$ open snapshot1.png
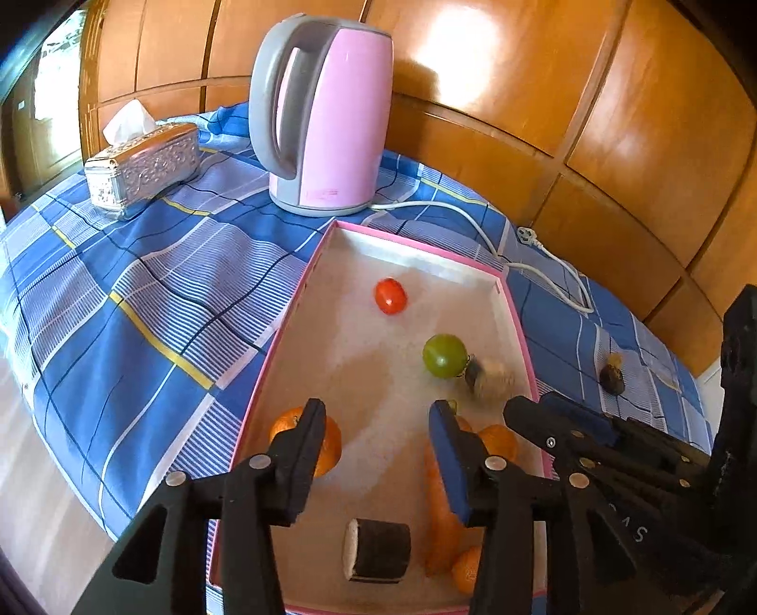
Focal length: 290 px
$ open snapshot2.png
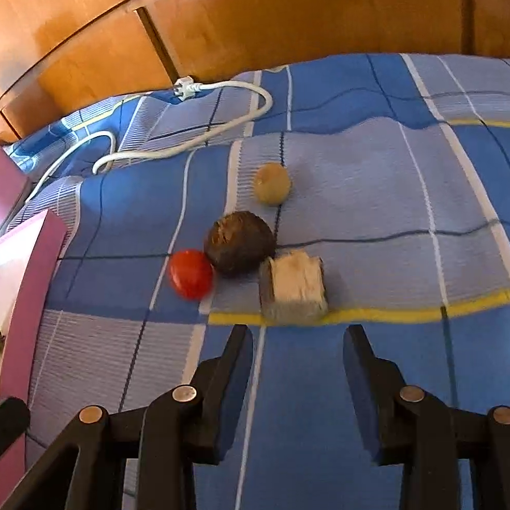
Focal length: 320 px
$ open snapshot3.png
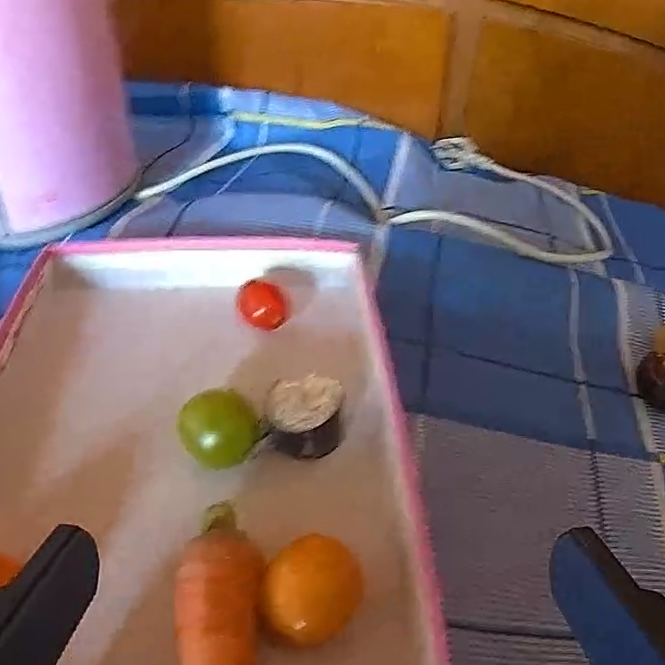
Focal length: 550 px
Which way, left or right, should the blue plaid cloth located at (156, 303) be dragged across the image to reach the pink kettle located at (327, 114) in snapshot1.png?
right
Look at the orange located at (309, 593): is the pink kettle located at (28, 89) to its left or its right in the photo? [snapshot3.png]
left
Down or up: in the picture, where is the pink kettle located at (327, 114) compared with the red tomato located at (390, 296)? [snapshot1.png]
up
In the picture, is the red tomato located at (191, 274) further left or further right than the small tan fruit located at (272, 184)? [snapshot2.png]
left
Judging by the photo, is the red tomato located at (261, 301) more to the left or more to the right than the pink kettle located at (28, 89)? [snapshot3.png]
right
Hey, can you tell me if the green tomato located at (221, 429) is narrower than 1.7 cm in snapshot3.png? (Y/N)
N.
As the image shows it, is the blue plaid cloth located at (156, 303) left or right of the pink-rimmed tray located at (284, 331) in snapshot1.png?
left
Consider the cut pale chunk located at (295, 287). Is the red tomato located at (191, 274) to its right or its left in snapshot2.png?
left
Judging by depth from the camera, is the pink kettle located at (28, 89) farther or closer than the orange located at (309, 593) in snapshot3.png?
farther
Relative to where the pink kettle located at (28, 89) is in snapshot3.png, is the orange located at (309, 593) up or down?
down
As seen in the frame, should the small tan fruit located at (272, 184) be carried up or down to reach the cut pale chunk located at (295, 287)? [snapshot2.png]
down
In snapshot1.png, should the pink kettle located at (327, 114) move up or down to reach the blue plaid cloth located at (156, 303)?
down
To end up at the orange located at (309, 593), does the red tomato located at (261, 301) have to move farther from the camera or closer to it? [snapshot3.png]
closer
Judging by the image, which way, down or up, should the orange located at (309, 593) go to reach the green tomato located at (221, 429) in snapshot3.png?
up
